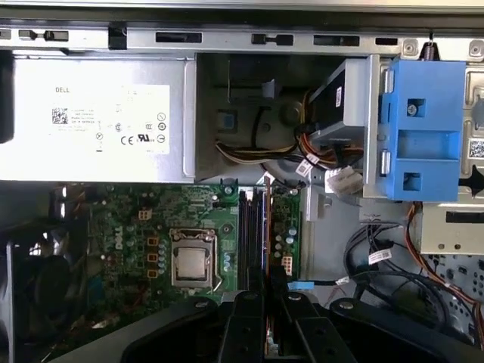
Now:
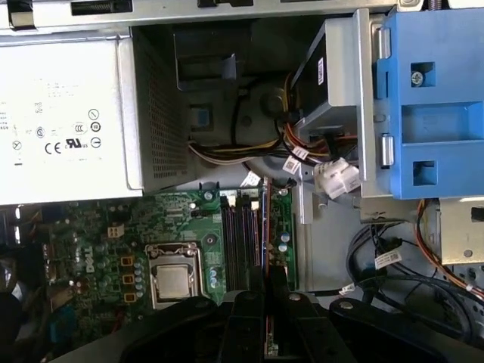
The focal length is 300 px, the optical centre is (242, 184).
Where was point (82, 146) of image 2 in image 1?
[149, 140]
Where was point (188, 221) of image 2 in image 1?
[209, 211]
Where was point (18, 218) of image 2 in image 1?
[64, 196]
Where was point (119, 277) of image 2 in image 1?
[143, 255]
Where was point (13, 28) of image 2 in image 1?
[110, 47]
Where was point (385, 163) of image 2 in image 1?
[383, 172]
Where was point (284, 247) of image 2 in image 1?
[291, 240]
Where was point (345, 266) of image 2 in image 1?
[342, 261]
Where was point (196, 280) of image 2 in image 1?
[211, 263]
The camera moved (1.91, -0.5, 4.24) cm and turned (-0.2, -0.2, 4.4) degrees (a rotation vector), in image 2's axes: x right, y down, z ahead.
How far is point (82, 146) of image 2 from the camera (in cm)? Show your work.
Same point in image 1: (149, 140)
Lens distortion: small
Without the rotation = (149, 140) rotated by (0.2, 0.2, -4.4) degrees = (147, 146)
Parallax in x = 147 - 82 = 65 px
Pixels from centre = 147 - 242 = -95 px
Depth = (focal length * move right - pixels from centre * move ahead) / parallax = (300 * 1.91 - (-95) * 4.24) / 65 = (573 - (-402.8)) / 65 = 975.8 / 65 = 15.0 cm
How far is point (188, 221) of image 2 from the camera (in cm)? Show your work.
Same point in image 1: (209, 211)
Lens distortion: small
Without the rotation = (209, 211) rotated by (0.2, 0.2, -4.4) degrees = (212, 212)
Parallax in x = 212 - 188 = 24 px
Pixels from centre = 212 - 242 = -30 px
Depth = (focal length * move right - pixels from centre * move ahead) / parallax = (300 * 1.91 - (-30) * 4.24) / 24 = (573 - (-127.2)) / 24 = 700.2 / 24 = 29.2 cm
